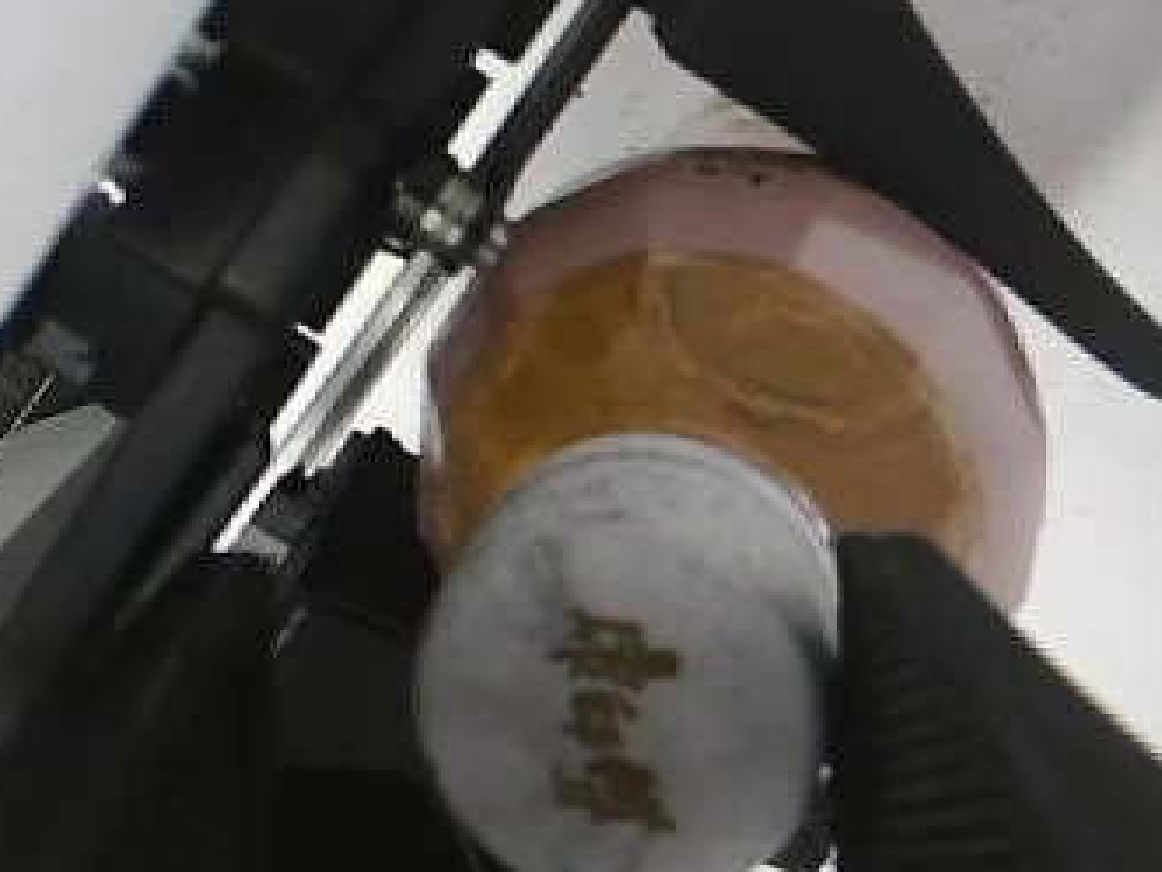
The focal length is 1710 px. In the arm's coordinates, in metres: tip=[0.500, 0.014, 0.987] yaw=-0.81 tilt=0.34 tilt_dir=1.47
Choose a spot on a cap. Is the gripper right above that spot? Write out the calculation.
Cap: pixel (624, 712)
Where the gripper would land: (554, 672)
Error right in the picture ≈ 0.006 m
Error up in the picture ≈ -0.003 m
Picture right, in the arm's axes = (cos(yaw), sin(yaw)) = (cos(-0.81), sin(-0.81)) = (0.689, -0.724)
Picture up, in the arm's axes = (-sin(yaw), cos(yaw)) = (0.724, 0.689)
Move = error right × picture right + error up × picture up = 0.006 × (0.689, -0.724) + (-0.003) × (0.724, 0.689) = (0.002, -0.006) m
Target = tip + move = (0.500, 0.014) + (0.002, -0.006) = (0.502, 0.008) m
Length of the move = √(0.002² + (-0.006)²) = 0.006 m
Lined up (within 0.02 m)? 0.006 < 0.02, so yes
